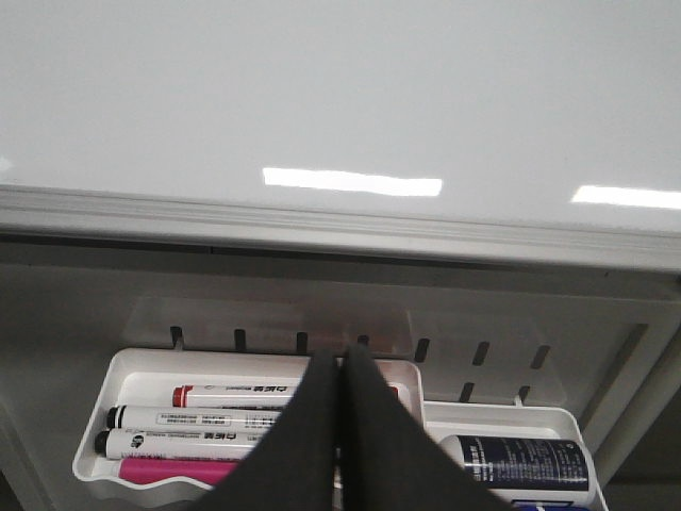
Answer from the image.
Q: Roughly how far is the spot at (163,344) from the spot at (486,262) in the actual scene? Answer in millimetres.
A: About 217 millimetres
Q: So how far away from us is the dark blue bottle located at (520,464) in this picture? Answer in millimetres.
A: About 332 millimetres
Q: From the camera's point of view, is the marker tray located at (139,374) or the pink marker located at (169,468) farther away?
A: The marker tray
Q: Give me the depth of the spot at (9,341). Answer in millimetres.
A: About 330 millimetres
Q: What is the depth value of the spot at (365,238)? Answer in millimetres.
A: About 238 millimetres
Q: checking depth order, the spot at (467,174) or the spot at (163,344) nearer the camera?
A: The spot at (467,174)
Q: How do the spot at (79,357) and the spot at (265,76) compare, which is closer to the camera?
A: The spot at (265,76)
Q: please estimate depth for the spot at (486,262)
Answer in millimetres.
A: About 241 millimetres
